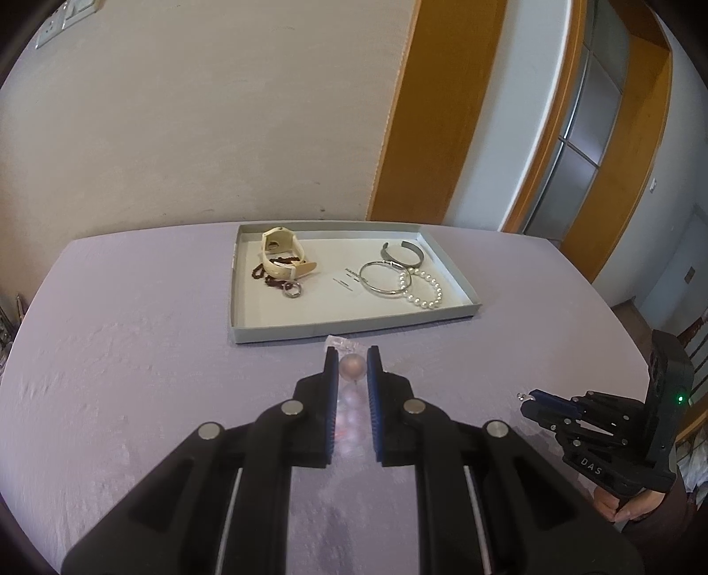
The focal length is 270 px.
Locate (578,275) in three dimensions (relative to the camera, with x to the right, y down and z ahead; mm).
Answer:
(586, -36, 526)

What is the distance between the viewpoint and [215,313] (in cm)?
27.3

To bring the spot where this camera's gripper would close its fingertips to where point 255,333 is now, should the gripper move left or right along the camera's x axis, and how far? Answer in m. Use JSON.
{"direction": "left", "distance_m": 0.092}

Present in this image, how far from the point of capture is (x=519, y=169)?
488mm

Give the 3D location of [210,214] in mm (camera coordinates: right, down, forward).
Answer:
(-243, -129, 409)

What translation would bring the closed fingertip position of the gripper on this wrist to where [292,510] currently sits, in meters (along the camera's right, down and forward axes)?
(-0.045, 0.132, 0.020)

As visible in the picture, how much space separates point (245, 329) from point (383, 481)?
0.592 ft

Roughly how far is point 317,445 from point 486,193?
600 millimetres

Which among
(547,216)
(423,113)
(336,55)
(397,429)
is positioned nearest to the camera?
(397,429)

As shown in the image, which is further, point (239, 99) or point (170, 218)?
point (170, 218)

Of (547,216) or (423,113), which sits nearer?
(423,113)

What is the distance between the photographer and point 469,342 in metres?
0.308

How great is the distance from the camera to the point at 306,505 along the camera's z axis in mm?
156

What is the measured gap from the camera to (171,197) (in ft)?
1.190

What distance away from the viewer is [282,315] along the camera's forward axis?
0.949 ft

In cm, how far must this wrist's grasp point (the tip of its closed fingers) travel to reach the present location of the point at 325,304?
18.7

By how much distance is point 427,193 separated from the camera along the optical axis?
47.4cm

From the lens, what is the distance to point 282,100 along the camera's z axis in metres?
0.317

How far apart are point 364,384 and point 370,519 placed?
0.448 ft

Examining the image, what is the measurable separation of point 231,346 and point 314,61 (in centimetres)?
38.8

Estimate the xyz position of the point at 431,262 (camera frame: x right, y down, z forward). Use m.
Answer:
(0.124, -0.043, 0.418)

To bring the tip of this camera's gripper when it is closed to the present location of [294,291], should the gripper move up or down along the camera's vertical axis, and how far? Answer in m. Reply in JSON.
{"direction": "up", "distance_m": 0.032}

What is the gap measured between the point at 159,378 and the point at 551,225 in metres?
1.543

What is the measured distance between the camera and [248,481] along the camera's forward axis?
1.88 inches

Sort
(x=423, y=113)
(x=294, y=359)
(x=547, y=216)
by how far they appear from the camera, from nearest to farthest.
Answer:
(x=294, y=359), (x=423, y=113), (x=547, y=216)

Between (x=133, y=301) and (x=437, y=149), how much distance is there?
20.27 inches

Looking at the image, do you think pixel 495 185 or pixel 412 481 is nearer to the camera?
pixel 412 481
